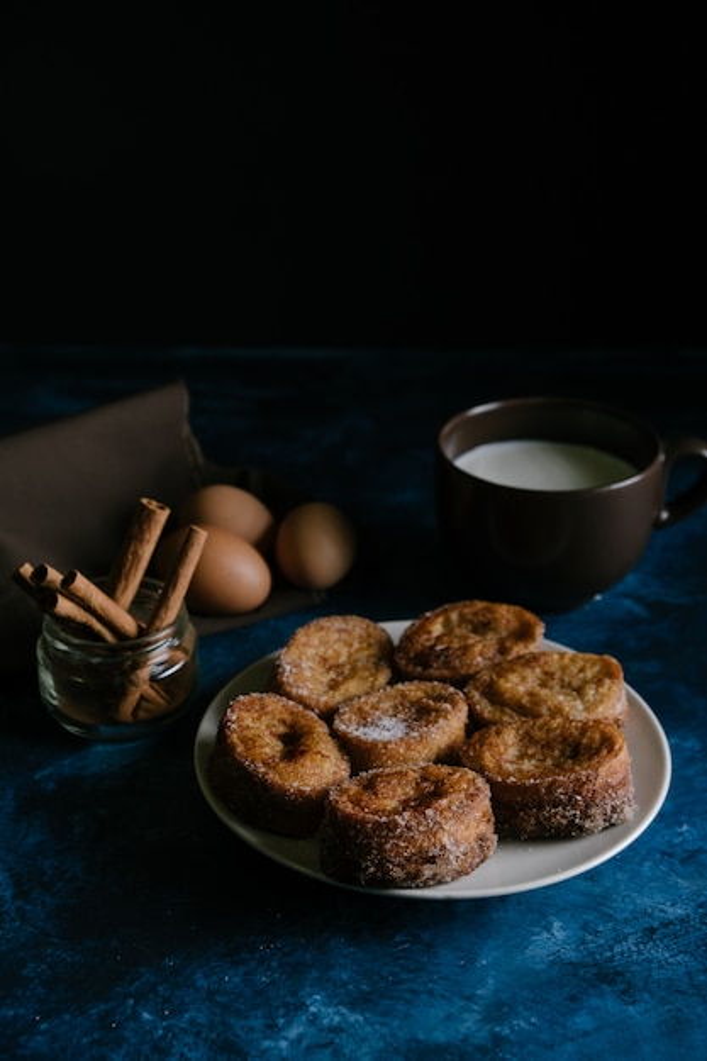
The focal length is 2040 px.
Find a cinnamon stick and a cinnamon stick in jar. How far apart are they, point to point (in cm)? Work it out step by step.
Cinnamon stick: at (163, 621), depth ≈ 93.7 cm
Cinnamon stick in jar: at (136, 551), depth ≈ 95.0 cm
Offset in the image plane ≈ 3.5 cm
Depth offset = 95.0 − 93.7 = 1.3 cm
Straight-line distance = √(offset in the image plane² + depth offset²) = √(3.5² + 1.3²) = 3.7 cm
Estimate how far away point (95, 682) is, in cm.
92.8
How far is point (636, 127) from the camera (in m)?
1.324
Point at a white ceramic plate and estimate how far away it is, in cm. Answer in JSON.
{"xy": [507, 855], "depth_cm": 83.9}
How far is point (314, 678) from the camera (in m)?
0.933
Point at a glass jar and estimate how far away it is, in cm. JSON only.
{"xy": [119, 675], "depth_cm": 92.7}
